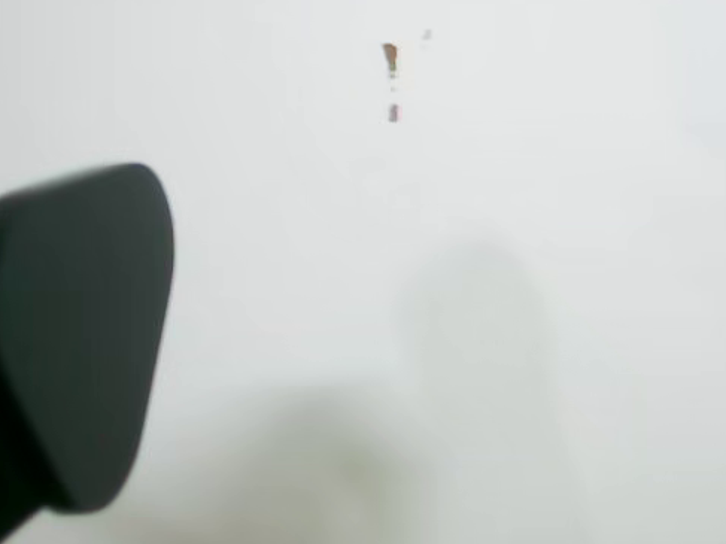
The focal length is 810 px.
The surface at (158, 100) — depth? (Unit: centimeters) Roughly 24.1 cm
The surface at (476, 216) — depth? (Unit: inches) Roughly 8.4 in
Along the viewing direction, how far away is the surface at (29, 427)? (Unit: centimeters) Roughly 8.0 cm
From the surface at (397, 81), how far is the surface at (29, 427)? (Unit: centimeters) Roughly 16.7 cm
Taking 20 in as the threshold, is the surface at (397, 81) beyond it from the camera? No
